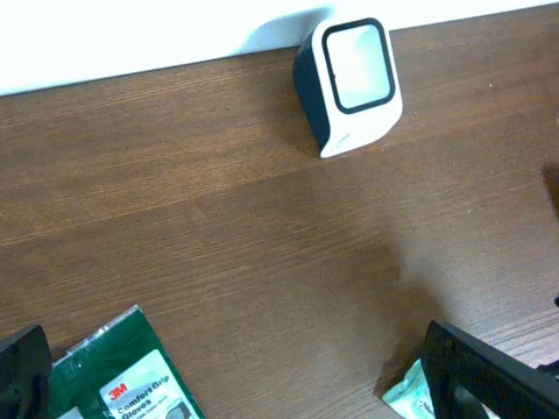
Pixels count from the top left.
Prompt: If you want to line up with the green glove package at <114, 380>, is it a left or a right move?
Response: left

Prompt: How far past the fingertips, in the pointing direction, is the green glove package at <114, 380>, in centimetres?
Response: 16.5

